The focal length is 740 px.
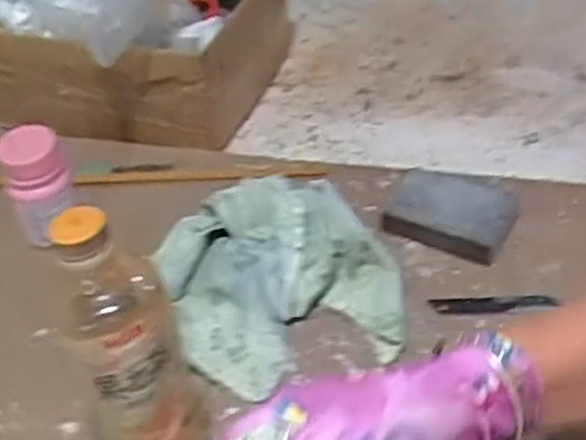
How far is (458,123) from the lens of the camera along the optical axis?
0.781 meters

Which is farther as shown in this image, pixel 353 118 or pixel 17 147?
pixel 353 118

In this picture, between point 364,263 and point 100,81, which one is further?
point 100,81

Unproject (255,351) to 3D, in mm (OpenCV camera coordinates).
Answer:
(-28, 100, 560)

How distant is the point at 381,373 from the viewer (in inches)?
14.17

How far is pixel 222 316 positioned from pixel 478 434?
261 mm

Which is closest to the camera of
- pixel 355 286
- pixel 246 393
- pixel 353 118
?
pixel 246 393

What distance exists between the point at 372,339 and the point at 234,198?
0.160 meters

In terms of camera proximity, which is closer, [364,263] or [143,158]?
[364,263]

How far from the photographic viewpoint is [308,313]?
0.585 m

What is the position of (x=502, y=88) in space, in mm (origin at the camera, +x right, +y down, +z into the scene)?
(225, -142, 805)

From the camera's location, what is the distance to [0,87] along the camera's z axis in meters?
0.799

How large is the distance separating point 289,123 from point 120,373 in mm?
452

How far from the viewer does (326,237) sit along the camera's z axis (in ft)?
1.930

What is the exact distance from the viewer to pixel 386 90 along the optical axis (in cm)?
83.4

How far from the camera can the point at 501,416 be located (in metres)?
0.358

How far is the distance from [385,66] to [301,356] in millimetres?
421

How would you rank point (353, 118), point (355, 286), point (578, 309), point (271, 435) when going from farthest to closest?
point (353, 118) > point (355, 286) > point (578, 309) > point (271, 435)

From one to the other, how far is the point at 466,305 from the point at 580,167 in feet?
0.694

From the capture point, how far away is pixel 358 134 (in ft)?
2.548

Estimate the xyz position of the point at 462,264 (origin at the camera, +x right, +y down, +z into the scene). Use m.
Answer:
(0.140, 0.037, 0.616)

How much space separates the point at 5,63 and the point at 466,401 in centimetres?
62.3

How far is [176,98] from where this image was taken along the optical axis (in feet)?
2.406
